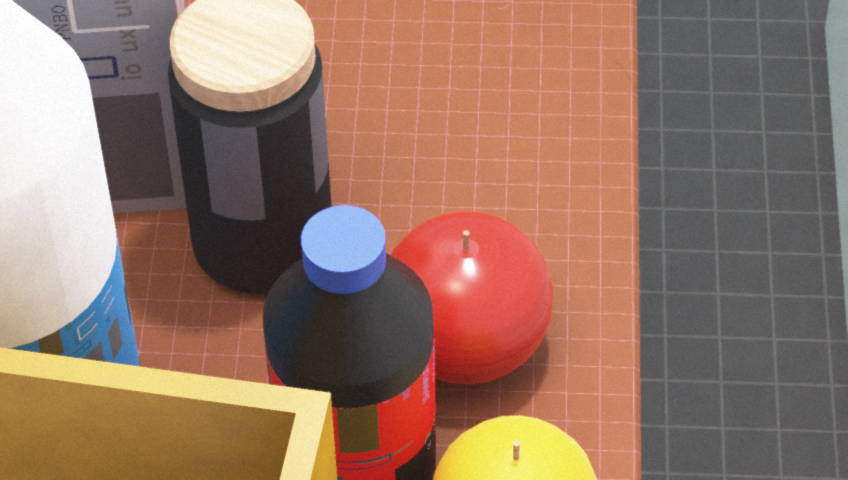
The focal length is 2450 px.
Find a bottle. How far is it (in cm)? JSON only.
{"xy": [358, 345], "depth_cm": 88.7}
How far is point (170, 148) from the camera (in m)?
1.045
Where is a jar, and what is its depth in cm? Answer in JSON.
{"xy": [249, 135], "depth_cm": 96.1}
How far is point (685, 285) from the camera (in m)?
1.836
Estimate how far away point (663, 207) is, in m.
1.882
